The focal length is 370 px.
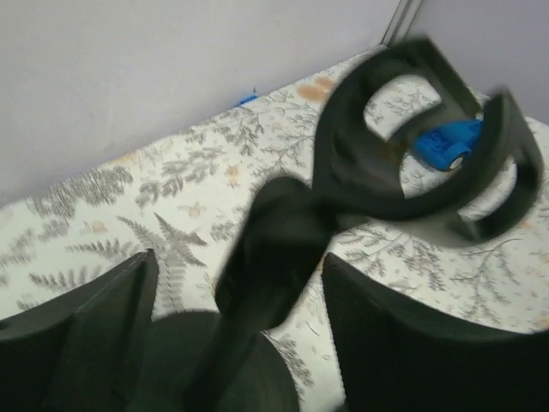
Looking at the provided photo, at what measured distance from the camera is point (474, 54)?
623 millimetres

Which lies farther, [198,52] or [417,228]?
[198,52]

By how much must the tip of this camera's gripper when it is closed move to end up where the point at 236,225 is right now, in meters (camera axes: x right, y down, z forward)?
(-0.016, -0.005, 0.147)

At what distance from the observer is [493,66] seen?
61.4cm

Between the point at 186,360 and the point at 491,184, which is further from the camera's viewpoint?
the point at 186,360

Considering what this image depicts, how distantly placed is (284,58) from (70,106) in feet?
0.892

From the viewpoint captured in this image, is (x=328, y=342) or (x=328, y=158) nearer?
(x=328, y=158)

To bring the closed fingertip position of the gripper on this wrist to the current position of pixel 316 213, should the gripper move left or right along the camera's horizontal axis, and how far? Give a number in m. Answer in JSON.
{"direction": "right", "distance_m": 0.025}

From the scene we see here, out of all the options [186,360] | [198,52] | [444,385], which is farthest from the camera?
[198,52]

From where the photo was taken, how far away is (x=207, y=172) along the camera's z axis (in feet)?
1.080

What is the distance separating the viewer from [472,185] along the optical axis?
66 mm

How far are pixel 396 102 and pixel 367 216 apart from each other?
1.545 feet

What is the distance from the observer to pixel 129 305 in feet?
0.367

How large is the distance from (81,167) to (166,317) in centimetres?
15.9

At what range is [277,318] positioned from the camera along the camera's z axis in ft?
0.340

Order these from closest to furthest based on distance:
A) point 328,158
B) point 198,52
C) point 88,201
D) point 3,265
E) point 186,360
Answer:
point 328,158 → point 186,360 → point 3,265 → point 88,201 → point 198,52

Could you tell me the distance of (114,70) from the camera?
269mm

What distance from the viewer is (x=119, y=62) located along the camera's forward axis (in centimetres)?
26.9

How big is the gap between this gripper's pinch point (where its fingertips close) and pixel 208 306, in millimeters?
108

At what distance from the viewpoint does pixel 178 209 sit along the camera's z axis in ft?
0.958

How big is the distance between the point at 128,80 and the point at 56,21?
73 millimetres

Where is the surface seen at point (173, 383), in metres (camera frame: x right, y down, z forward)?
(-0.054, 0.094, 0.190)

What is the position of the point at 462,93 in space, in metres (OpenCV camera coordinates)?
(0.045, -0.027, 0.092)

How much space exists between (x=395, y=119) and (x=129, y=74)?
12.84 inches

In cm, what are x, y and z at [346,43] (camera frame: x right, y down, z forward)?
(10.6, -24.1, 56.0)

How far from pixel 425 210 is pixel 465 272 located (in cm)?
28.5

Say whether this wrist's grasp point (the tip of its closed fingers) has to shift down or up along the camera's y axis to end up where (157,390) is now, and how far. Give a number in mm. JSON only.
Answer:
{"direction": "down", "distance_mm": 76}
